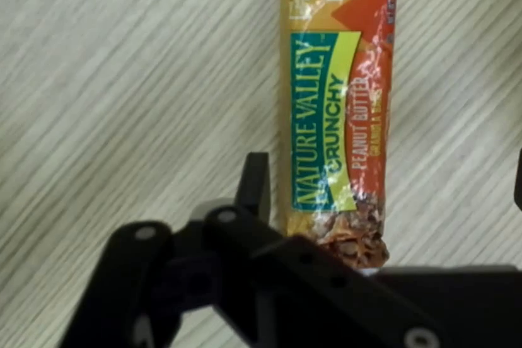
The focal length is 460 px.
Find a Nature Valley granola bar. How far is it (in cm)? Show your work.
Position in the image: (334, 82)
Opposite edges: (280, 101), (388, 108)
Size in the image = √((388 − 280)² + (108 − 101)²) = 108 px
Actual size ≈ 4.0 cm
Distance from the camera = focal length × actual size / size in the image = 460 × 4.0 / 108 = 17.0 cm
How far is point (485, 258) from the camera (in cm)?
21.3
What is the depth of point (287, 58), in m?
0.166
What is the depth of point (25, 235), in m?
0.188
